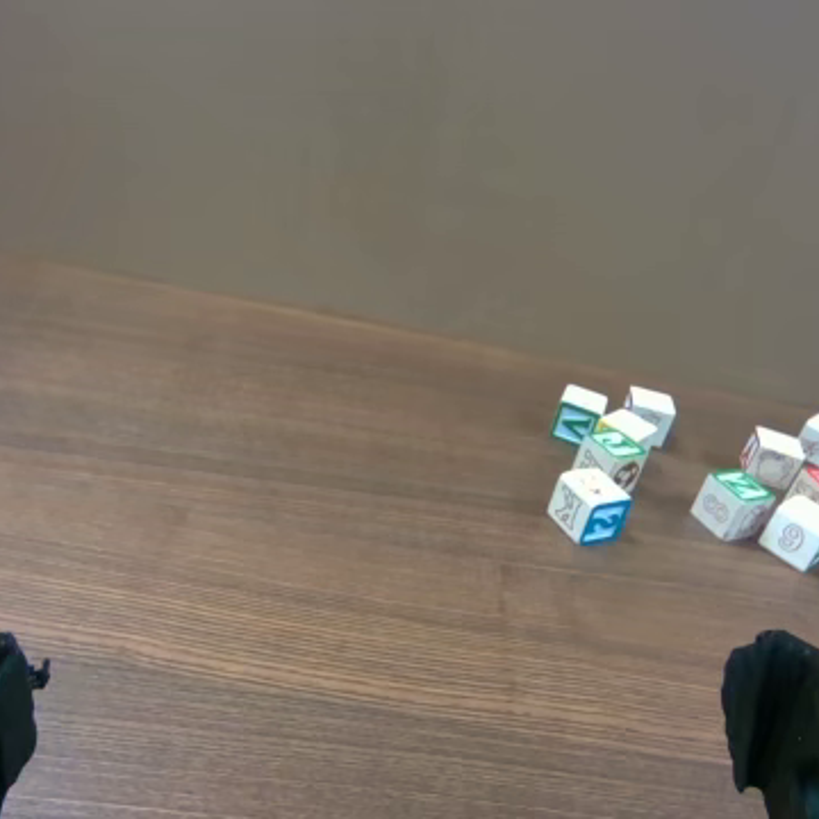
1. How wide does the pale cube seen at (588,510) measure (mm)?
47
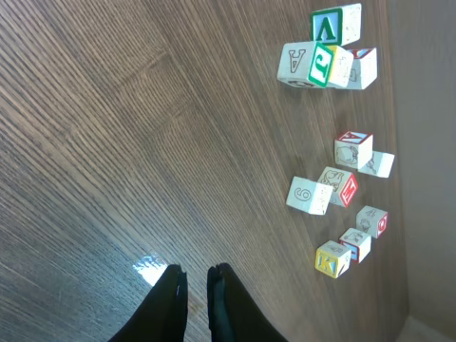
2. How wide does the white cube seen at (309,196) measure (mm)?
37
